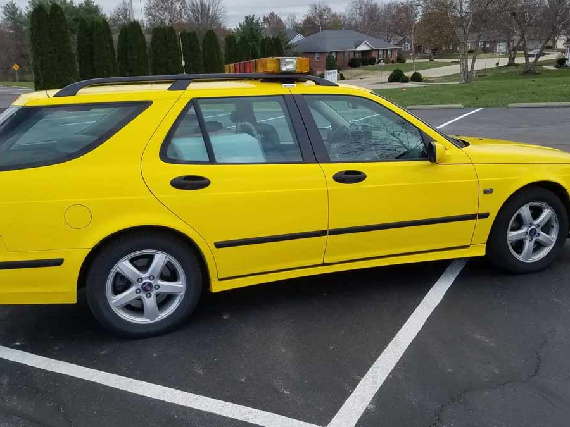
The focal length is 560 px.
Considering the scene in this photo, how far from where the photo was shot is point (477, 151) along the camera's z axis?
4.44 meters

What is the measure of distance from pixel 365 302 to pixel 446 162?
123 cm

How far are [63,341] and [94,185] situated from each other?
115cm

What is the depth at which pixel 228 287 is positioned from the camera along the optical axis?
395cm

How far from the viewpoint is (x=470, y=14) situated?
1535 inches

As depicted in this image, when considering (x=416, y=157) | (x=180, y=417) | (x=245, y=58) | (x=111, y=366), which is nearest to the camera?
(x=180, y=417)

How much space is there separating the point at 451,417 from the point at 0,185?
9.46 feet

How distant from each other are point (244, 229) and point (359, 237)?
0.87 m

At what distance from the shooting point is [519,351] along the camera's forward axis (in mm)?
3503

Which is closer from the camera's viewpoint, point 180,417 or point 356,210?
point 180,417

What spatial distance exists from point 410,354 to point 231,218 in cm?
144

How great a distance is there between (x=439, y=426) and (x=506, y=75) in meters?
54.1

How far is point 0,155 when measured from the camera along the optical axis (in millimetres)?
3522

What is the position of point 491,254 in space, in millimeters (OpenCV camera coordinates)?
(1688, 337, 4606)

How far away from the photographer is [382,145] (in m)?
4.24

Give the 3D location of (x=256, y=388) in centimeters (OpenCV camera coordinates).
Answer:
(-16, 100, 323)

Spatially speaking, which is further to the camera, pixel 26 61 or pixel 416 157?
pixel 26 61

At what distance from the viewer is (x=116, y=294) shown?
373cm

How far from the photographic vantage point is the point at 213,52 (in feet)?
110

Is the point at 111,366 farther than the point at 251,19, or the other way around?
the point at 251,19

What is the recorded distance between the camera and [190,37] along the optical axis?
33127mm

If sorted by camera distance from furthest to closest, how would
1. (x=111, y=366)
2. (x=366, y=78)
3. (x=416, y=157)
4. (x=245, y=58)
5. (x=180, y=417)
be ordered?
(x=366, y=78) > (x=245, y=58) > (x=416, y=157) > (x=111, y=366) > (x=180, y=417)

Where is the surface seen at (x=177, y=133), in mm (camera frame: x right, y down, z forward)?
(-714, -535, 3768)
